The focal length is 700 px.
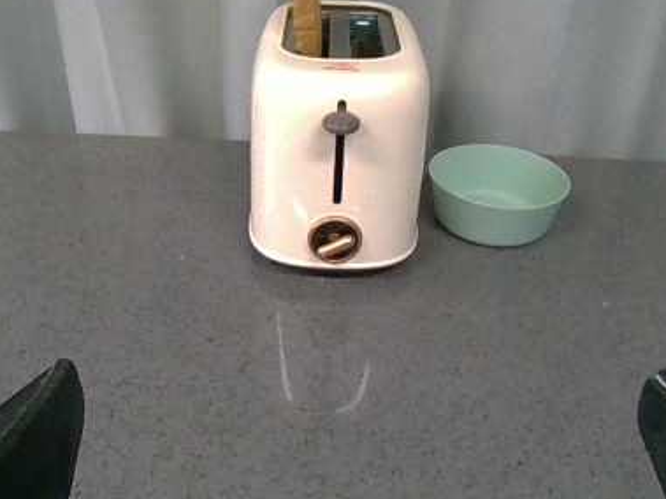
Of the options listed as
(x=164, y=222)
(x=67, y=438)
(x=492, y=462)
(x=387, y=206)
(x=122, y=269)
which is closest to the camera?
(x=67, y=438)

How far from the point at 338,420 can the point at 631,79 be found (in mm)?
512

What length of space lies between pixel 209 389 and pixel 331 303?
0.407 feet

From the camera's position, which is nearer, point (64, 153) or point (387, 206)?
point (387, 206)

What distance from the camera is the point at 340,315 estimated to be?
1.699ft

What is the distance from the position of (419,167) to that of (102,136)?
420 millimetres

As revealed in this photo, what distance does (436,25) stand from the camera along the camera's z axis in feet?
2.354

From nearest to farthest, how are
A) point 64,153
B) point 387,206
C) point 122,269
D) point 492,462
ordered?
point 492,462, point 387,206, point 122,269, point 64,153

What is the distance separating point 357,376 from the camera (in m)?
0.463

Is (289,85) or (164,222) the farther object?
(164,222)

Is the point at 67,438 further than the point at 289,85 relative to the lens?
No

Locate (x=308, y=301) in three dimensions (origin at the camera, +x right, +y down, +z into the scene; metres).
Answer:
(-0.019, 0.039, 0.531)

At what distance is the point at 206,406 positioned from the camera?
0.432 meters

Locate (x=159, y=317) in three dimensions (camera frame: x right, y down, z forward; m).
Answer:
(-0.127, 0.049, 0.506)

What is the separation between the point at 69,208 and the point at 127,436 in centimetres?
30.2

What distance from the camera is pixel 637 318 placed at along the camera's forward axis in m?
0.532

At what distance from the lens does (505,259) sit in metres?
0.595

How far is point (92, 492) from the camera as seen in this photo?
373 mm

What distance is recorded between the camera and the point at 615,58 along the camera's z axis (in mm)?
728

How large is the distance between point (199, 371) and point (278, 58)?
0.224m

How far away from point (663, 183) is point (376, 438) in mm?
479

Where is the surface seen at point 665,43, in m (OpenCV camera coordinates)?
(0.332, -0.207, 0.716)

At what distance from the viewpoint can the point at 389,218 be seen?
1.720 feet
